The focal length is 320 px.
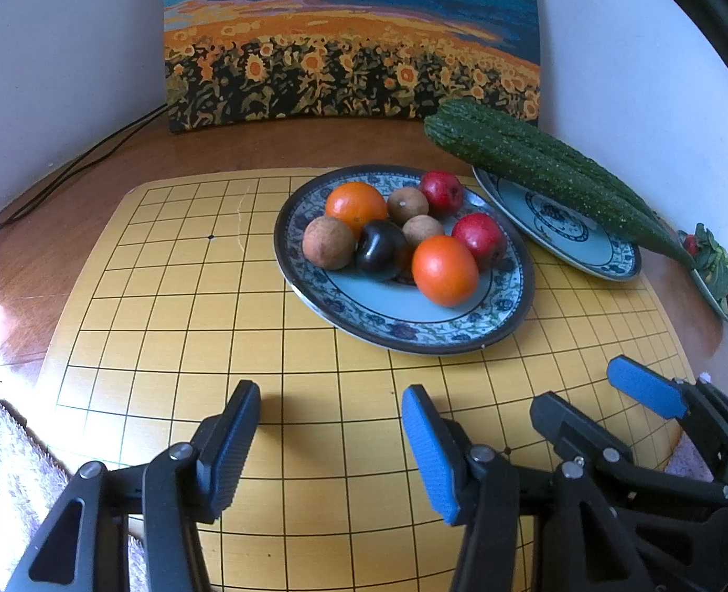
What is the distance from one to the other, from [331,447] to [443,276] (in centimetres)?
8.6

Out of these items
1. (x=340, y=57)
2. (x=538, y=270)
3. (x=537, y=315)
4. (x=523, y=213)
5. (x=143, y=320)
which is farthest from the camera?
(x=340, y=57)

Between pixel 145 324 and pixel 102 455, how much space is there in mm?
70

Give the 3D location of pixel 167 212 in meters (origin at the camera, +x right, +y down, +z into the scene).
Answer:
(-0.135, -0.060, 0.188)

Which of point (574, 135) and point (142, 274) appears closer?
point (142, 274)

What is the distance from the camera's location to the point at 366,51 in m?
0.29

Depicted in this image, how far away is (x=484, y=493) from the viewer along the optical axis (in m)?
0.06

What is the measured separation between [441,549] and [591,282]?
8.14 inches

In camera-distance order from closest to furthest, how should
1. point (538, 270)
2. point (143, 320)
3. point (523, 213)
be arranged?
point (143, 320) → point (538, 270) → point (523, 213)

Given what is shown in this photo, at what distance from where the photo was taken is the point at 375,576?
0.08 meters

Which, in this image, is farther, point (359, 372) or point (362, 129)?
point (362, 129)

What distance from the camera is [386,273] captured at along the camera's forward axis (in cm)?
15.1

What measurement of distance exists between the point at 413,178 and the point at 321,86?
0.19 m

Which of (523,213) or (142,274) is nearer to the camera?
(142,274)

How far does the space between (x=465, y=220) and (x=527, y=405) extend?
3.91 inches

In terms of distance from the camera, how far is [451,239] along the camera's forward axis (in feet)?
0.48

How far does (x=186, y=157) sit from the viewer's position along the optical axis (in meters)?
0.25

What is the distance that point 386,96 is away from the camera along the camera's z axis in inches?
12.68

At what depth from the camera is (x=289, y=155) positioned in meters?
0.26

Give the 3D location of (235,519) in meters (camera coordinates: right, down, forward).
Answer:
(-0.044, 0.081, 0.089)

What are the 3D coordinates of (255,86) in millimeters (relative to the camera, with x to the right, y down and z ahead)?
(-110, -230, 280)

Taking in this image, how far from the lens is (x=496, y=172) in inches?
8.65

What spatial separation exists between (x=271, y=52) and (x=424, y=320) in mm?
322
